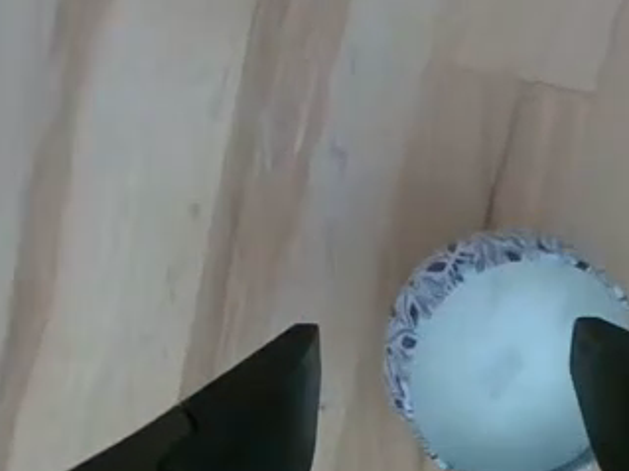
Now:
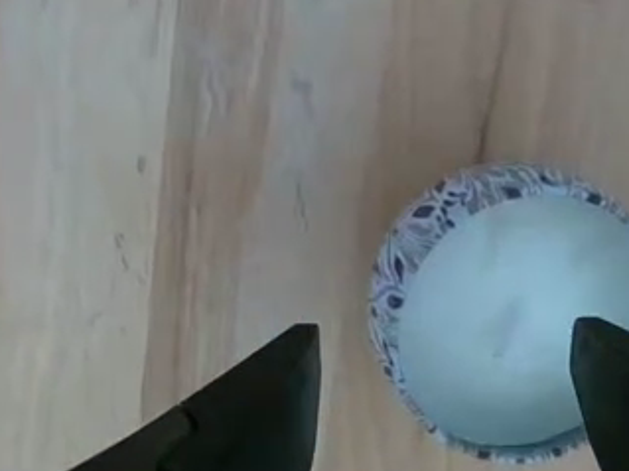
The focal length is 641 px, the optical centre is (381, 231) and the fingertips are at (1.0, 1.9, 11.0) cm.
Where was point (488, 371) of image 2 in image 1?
[485, 410]
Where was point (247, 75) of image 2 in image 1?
[293, 140]
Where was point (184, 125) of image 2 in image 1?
[236, 177]
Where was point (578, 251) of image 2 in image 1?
[568, 310]
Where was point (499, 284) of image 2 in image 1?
[499, 334]
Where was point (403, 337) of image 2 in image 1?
[414, 373]
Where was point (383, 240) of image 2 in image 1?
[401, 289]
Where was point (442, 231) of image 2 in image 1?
[453, 284]
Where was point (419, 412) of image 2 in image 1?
[423, 440]
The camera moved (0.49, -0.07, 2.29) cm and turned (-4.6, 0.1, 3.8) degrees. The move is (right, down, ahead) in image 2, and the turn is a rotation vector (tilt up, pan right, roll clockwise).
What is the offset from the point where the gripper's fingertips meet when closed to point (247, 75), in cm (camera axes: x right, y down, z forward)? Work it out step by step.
In image 1: (293, 140)
Lens distortion: small
With the camera's turn undone = (293, 140) rotated by (4.6, -0.1, -3.8) degrees = (283, 93)
Parallax in x = 283 − 247 = 36 px
Pixels from centre = 283 − 381 = -98 px
Depth = (focal length × move right − pixels from centre × move ahead) / parallax = (641 × 0.49 − (-98) × 2.29) / 36 = (314.09 − (-224.42)) / 36 = 538.51 / 36 = 15.0 cm
Right of the camera = (x − centre x) × depth / focal length = (247 − 381) × 15.0 / 641 = -3.1 cm
Down from the camera = (y − centre y) × depth / focal length = (75 − 231) × 15.0 / 641 = -3.7 cm
Offset = (right, down, depth) − fingertips = (-3.1, -3.7, 15.0) − (1.0, 1.9, 11.0) = (-4.1, -5.6, 4.0) cm
Would closing now pinch that exact spot? no
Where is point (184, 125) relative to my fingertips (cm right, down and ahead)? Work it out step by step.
In image 1: (236, 177)
Lens distortion: small
With the camera's turn undone = (236, 177) rotated by (4.6, -0.1, -3.8) degrees = (228, 135)
Parallax in x = 228 − 184 = 44 px
Pixels from centre = 228 − 381 = -153 px
Depth = (focal length × move right − pixels from centre × move ahead) / parallax = (641 × 0.49 − (-153) × 2.29) / 44 = (314.09 − (-350.37)) / 44 = 664.46 / 44 = 15.1 cm
Right of the camera = (x − centre x) × depth / focal length = (184 − 381) × 15.1 / 641 = -4.6 cm
Down from the camera = (y − centre y) × depth / focal length = (125 − 231) × 15.1 / 641 = -2.5 cm
Offset = (right, down, depth) − fingertips = (-4.6, -2.5, 15.1) − (1.0, 1.9, 11.0) = (-5.6, -4.4, 4.1) cm
Would closing now pinch that exact spot? no
